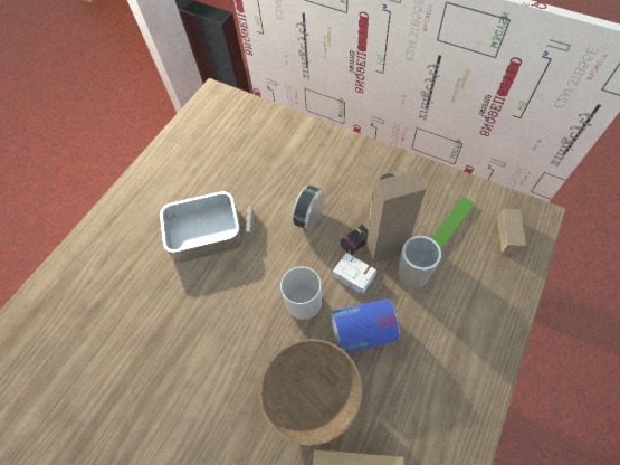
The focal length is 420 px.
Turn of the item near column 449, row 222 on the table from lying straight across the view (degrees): 51
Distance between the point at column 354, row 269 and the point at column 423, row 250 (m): 0.133
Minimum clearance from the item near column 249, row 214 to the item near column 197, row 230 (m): 0.010
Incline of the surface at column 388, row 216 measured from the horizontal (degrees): 90
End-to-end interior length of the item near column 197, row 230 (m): 0.135
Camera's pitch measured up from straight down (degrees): 30
